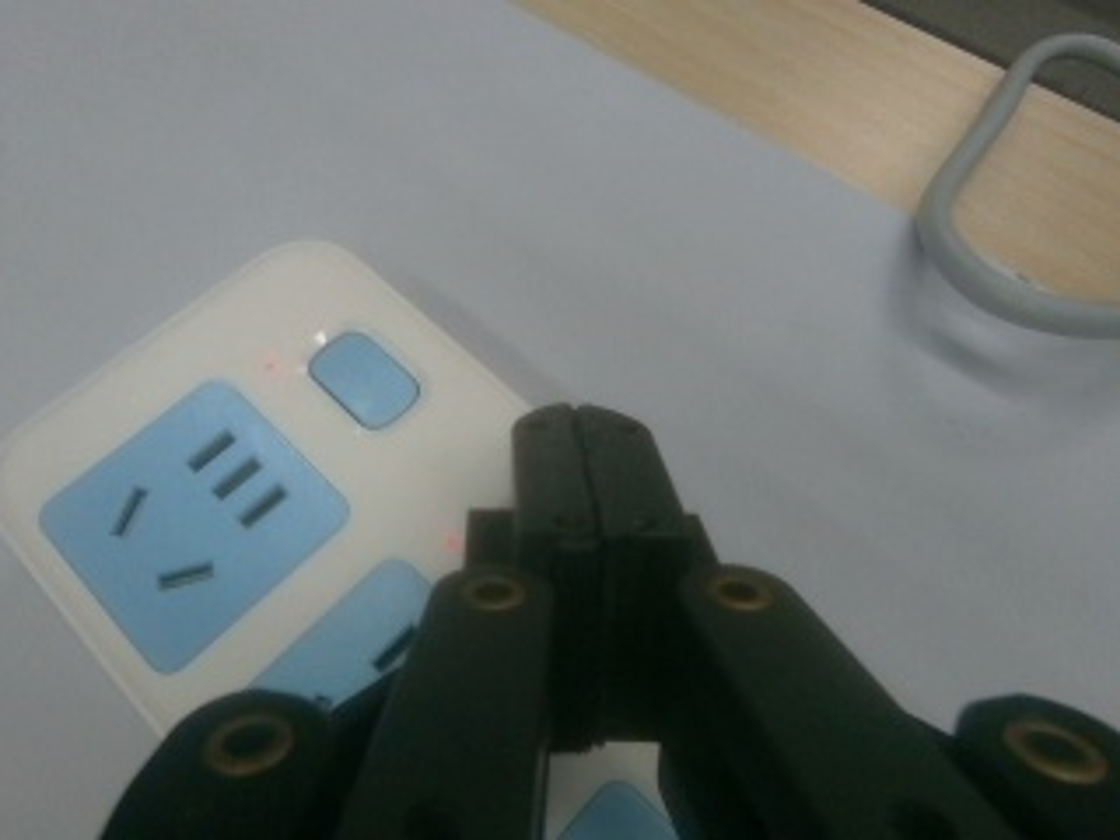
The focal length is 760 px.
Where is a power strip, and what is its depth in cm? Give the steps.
Pixel: (236, 491)
Opposite edges: (82, 640), (463, 354)
Span in pixels = √((463 − 82)² + (640 − 354)²) = 476 px
Physical span ≈ 6.9 cm
Distance from the camera = focal length × physical span ÷ span in pixels = 760 × 6.9 ÷ 476 = 11.0 cm
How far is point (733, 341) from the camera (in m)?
0.163
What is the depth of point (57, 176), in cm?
17.6
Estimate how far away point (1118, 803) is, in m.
0.051
